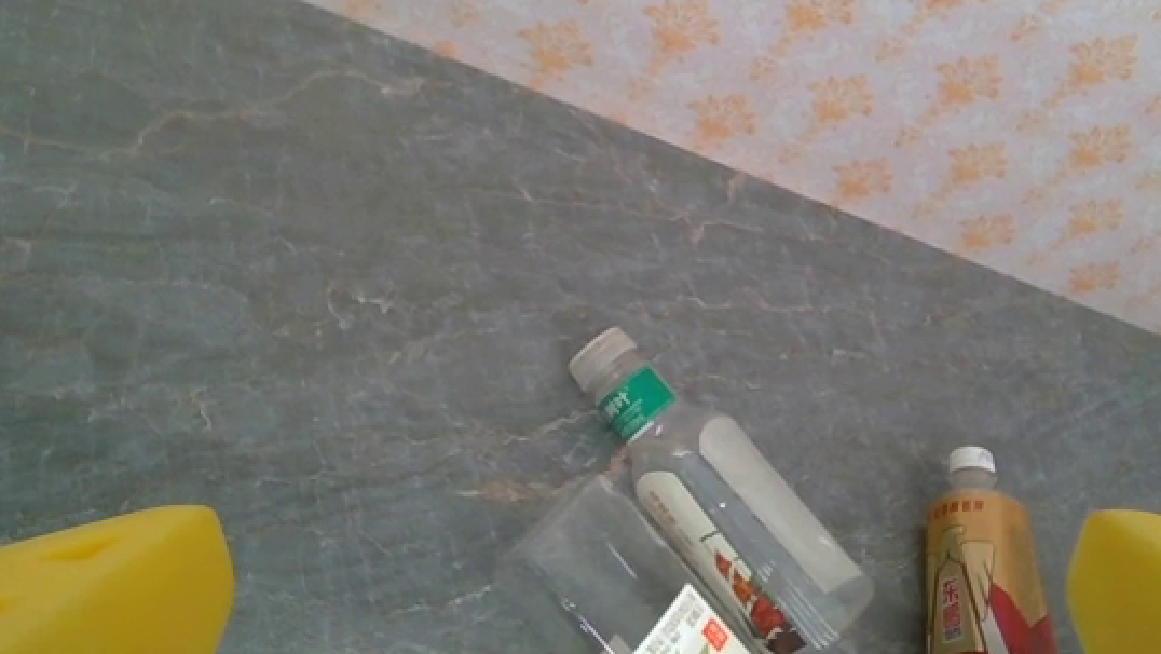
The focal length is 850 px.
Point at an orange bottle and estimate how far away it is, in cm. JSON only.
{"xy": [989, 635], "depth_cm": 48.2}
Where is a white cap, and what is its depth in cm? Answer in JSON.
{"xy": [611, 344], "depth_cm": 49.1}
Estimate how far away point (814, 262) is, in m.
0.690
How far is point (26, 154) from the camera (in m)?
0.434
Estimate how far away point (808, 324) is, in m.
0.644
